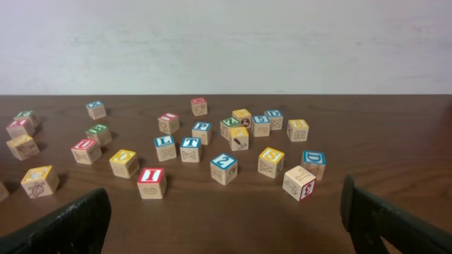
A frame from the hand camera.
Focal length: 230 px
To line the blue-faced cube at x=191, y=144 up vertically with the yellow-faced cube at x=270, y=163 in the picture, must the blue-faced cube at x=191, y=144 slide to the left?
No.
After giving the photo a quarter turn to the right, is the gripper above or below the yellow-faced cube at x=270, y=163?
Above.
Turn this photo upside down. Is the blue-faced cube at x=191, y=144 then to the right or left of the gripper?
Right.
